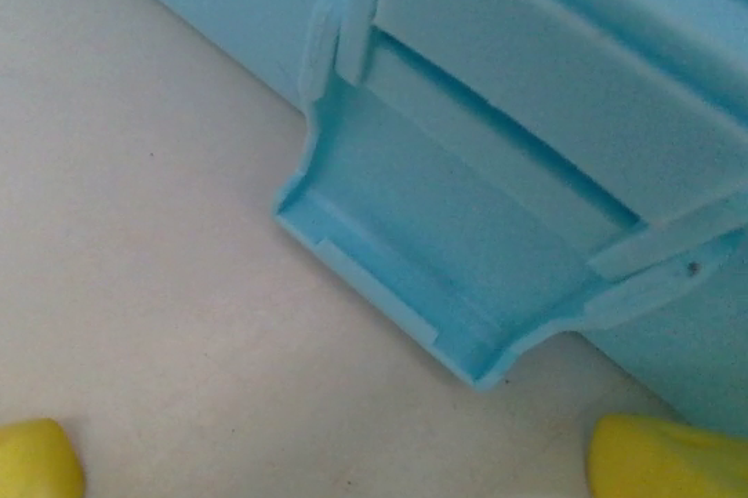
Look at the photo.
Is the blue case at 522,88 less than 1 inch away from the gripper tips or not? No
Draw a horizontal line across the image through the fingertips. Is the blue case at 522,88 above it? Yes
